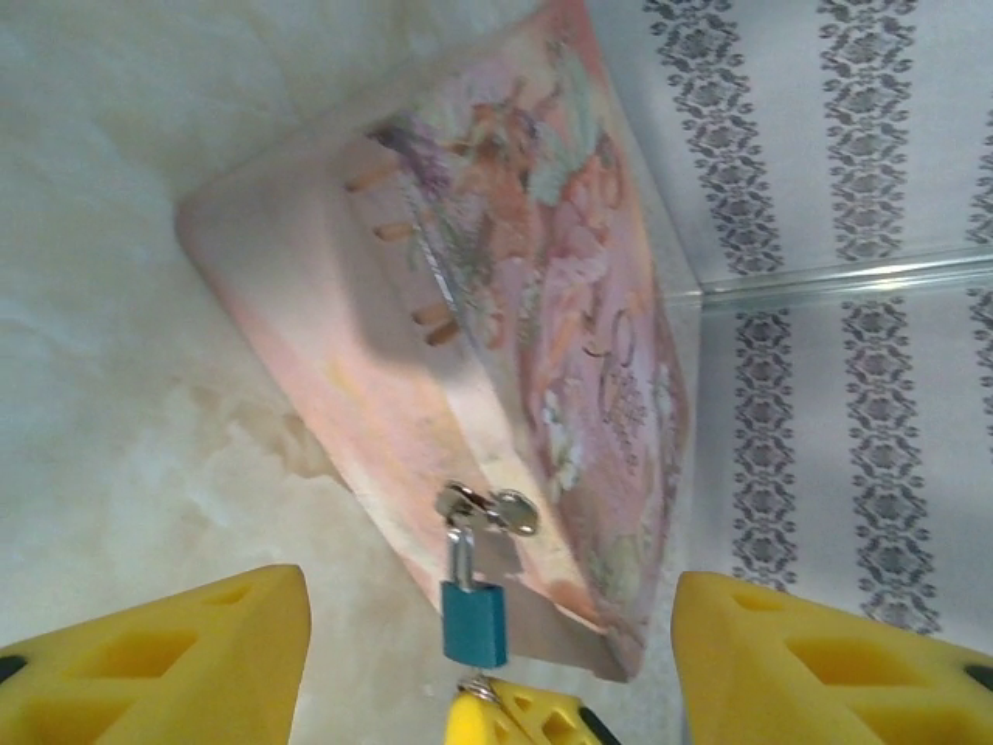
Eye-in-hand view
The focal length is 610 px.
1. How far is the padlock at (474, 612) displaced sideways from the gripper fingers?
5 mm left
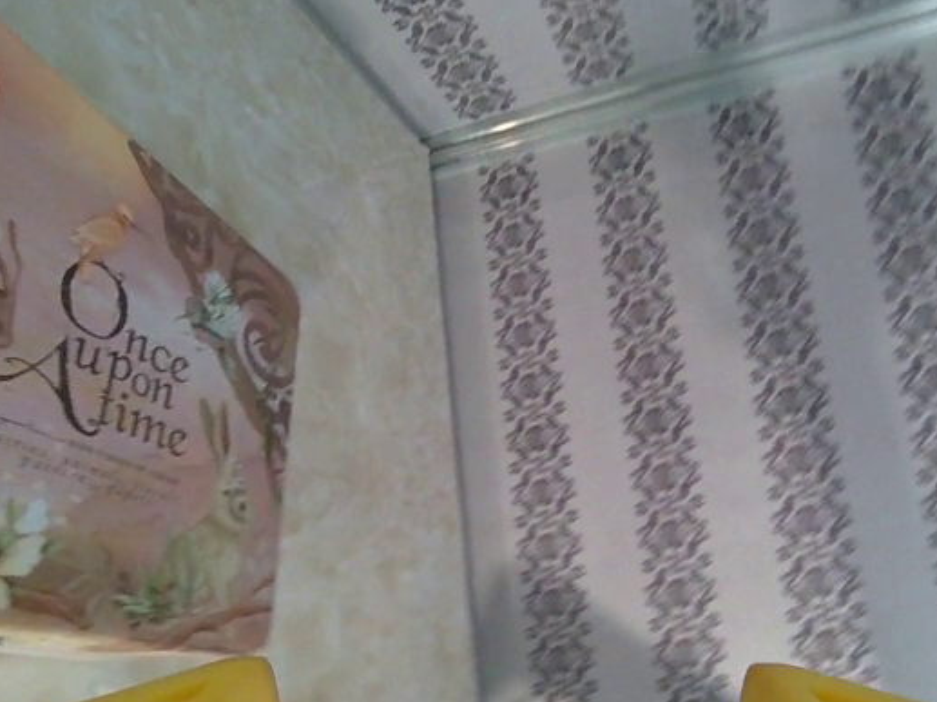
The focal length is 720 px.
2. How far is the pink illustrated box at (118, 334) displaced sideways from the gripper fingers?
135 mm left
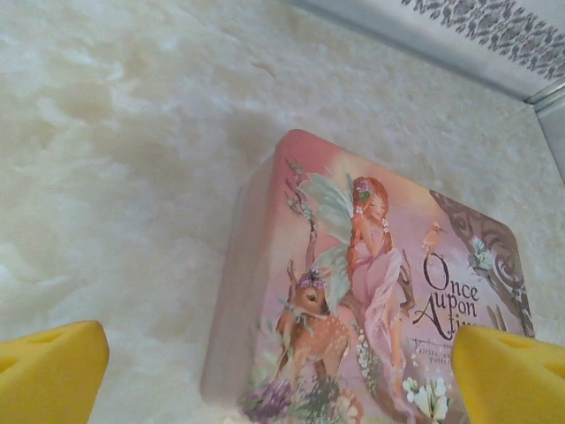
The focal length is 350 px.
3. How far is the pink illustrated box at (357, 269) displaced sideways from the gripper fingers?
49 mm right
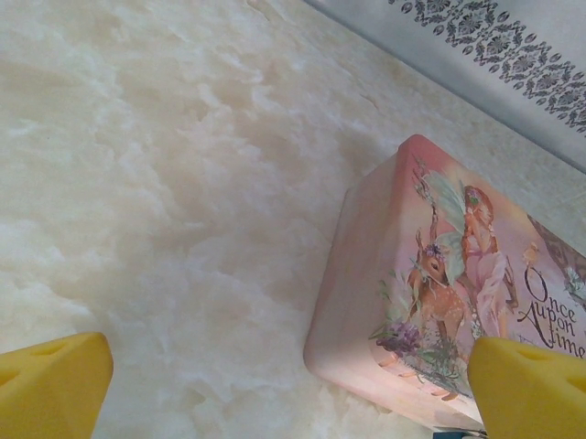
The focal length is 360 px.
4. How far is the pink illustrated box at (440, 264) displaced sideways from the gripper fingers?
94 mm right
